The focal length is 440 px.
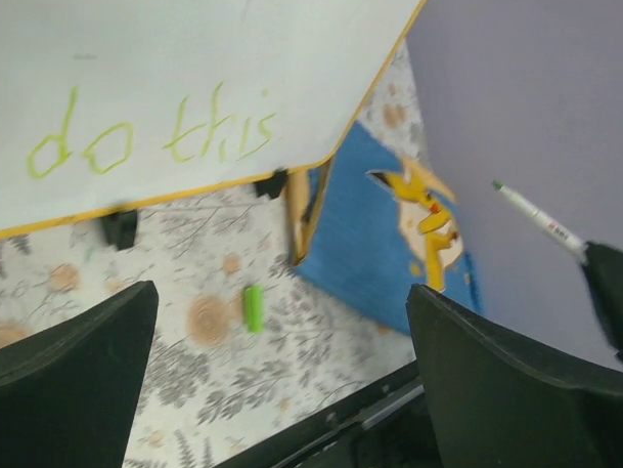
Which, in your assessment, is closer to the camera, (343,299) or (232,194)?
(232,194)

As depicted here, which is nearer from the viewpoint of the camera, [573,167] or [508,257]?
[573,167]

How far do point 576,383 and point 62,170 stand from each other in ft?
0.793

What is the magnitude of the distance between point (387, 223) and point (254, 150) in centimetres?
27.0

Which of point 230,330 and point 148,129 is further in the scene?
point 230,330

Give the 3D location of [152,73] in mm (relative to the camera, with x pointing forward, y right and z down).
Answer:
(226, -83, -84)

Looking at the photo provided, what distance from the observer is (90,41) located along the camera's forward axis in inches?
7.48

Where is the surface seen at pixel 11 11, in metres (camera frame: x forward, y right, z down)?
(0.160, -0.114, -0.084)

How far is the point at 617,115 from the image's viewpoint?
0.636m

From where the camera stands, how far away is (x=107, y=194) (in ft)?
0.865

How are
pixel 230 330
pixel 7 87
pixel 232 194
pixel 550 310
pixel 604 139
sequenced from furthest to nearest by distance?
pixel 550 310
pixel 604 139
pixel 232 194
pixel 230 330
pixel 7 87

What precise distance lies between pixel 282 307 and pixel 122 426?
0.981 ft

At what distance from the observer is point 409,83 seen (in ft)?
2.404

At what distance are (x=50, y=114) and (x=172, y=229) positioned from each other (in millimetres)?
147

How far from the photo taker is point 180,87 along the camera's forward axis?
0.807 feet

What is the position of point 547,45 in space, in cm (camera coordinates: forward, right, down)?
(68.5, 36.0, -28.7)

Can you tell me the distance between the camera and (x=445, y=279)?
68.0 cm

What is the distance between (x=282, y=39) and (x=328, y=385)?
32.4 centimetres

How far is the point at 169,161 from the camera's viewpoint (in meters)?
0.283

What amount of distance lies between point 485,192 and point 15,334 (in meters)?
0.702

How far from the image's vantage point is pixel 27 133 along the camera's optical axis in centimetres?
19.8

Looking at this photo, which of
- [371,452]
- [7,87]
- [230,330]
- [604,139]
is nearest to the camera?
[7,87]

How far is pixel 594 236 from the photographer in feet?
2.165
